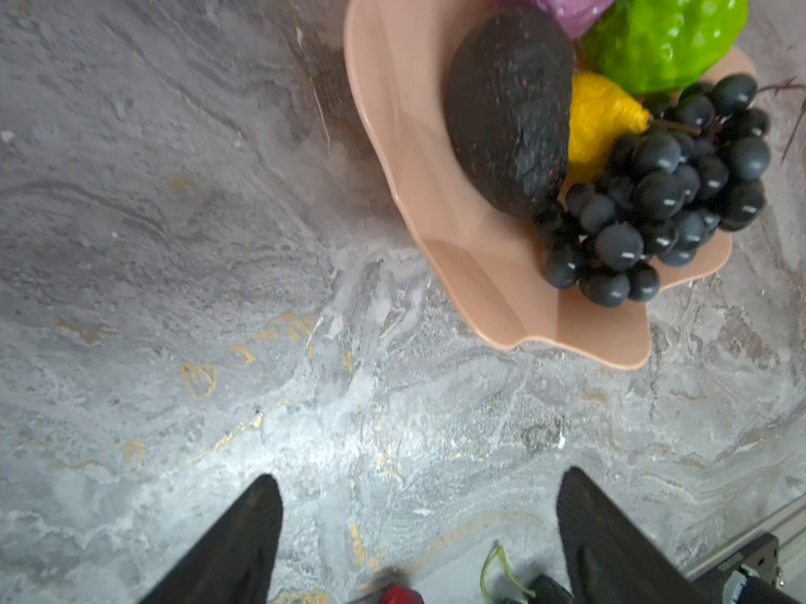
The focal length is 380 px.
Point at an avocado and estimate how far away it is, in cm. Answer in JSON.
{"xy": [511, 75], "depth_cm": 15.7}
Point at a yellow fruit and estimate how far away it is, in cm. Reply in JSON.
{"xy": [605, 111], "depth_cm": 18.7}
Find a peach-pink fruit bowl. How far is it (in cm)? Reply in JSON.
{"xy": [420, 0], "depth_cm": 16.6}
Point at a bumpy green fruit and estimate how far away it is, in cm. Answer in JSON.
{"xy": [674, 21], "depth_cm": 17.3}
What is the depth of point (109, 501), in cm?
14.9
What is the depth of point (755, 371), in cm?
40.4
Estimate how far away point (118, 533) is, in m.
0.151
